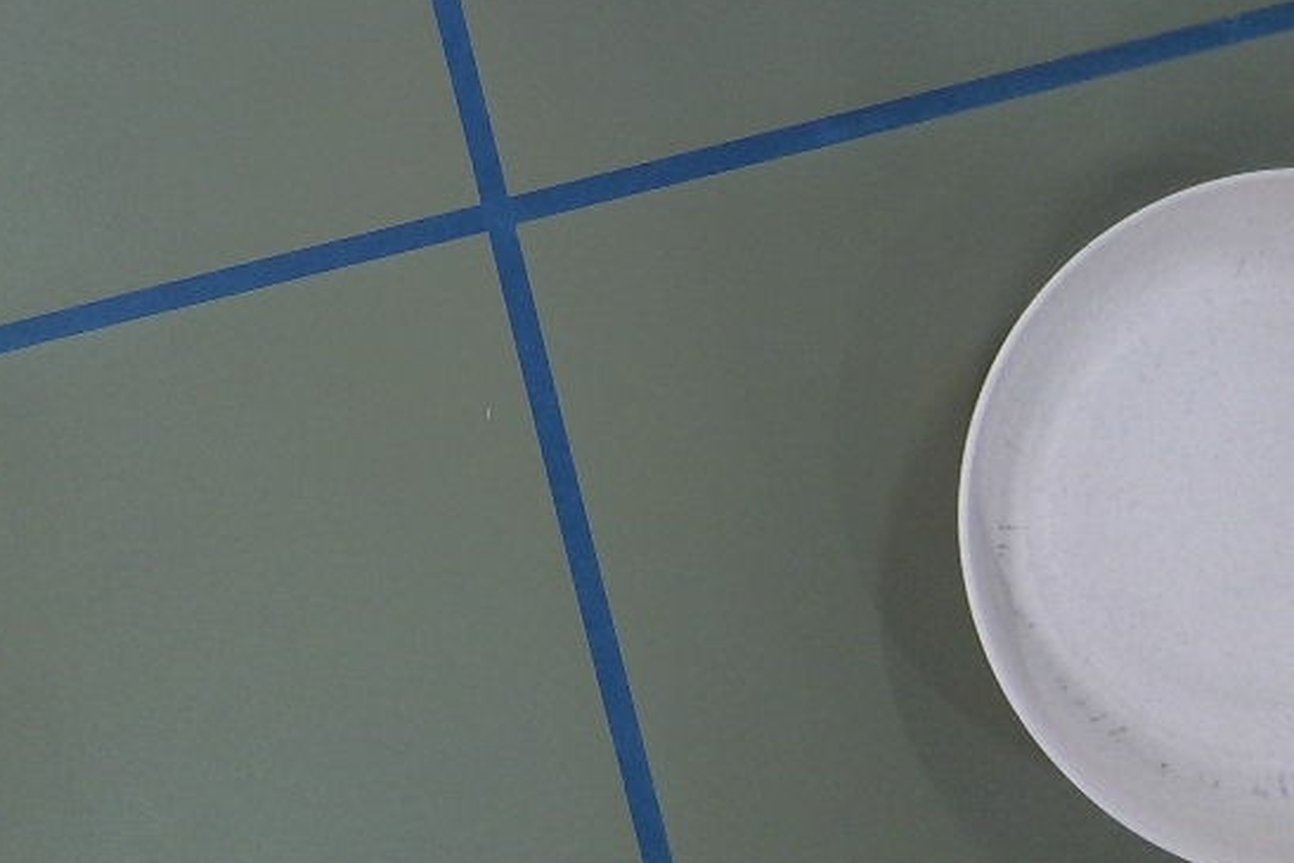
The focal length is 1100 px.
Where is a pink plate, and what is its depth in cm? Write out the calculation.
Location: (1176, 542)
Edges: (1126, 218), (1126, 826)
Size in the image = 826 - 218 = 608 px
True size: about 19.7 cm
Depth = focal length * true size / size in the image = 1100 * 19.7 / 608 = 35.6 cm
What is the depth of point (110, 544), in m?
0.39
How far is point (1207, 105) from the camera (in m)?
0.39
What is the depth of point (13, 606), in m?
0.39
